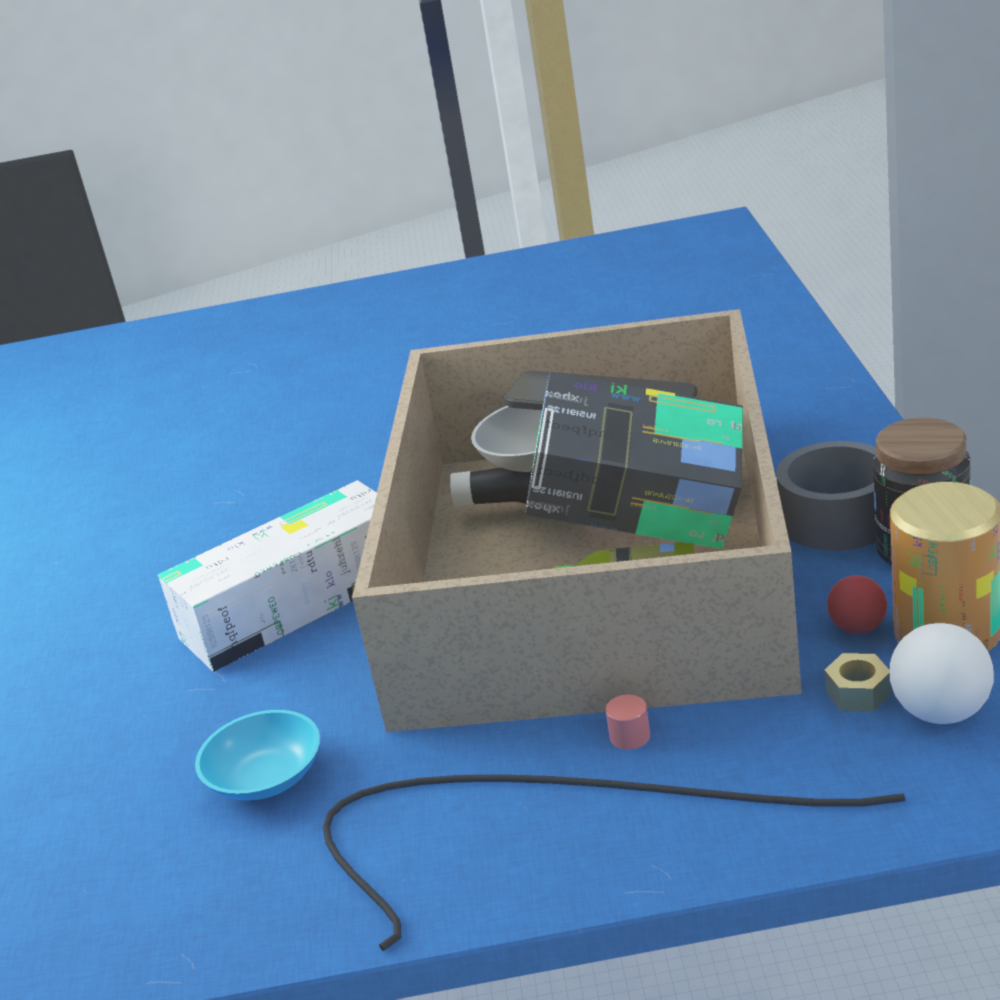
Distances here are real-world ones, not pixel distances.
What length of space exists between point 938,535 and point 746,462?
328 millimetres

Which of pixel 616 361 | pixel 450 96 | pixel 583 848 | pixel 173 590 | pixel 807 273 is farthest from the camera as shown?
pixel 807 273

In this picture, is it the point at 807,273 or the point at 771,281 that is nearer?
the point at 771,281

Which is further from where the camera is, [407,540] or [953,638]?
[407,540]

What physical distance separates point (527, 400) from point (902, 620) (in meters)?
0.371

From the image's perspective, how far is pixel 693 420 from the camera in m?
1.165

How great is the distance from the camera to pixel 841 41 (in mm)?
4988

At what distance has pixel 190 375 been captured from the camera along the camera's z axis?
5.636ft

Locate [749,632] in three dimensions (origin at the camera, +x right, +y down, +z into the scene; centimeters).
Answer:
(17.2, 9.1, 104.0)

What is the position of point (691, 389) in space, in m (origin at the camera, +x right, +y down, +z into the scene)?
(0.164, -0.095, 1.292)

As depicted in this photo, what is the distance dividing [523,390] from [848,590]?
345 mm

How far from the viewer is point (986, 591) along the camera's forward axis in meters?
1.038

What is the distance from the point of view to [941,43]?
7.655 feet

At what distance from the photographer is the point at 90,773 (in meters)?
1.116

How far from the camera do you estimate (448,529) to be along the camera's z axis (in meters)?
1.329

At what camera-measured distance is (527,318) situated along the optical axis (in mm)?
1705

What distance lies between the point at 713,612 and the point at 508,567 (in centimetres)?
26.7
